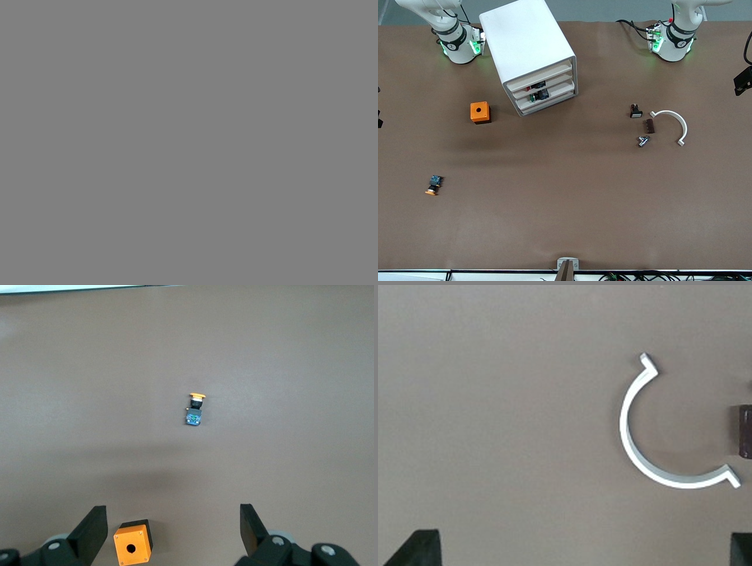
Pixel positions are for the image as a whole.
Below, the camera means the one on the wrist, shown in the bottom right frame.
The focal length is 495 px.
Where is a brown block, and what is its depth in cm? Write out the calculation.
Pixel: (751, 431)
Opposite edges: (751, 405), (751, 460)
Span in pixels = 460 - 405 = 55 px
Real span ≈ 6.6 cm
Depth = focal length · real span / span in pixels = 495 · 6.6 / 55 = 59.4 cm
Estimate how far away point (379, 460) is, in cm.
66.8
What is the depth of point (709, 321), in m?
0.59
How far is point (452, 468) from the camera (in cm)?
66.0
